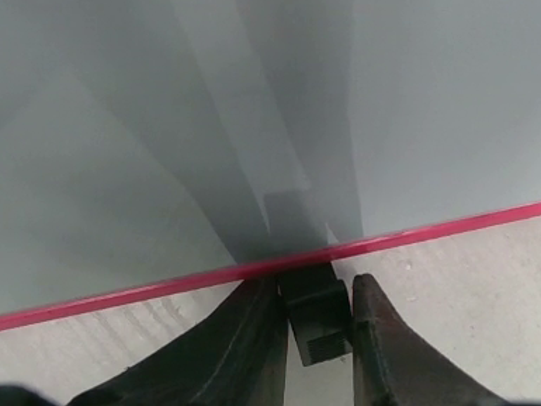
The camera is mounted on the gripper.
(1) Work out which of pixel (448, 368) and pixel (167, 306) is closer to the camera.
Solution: pixel (448, 368)
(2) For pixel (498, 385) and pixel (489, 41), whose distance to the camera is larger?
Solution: Pixel (498, 385) is further away.
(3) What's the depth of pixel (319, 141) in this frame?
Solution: Roughly 10 centimeters from the viewpoint.
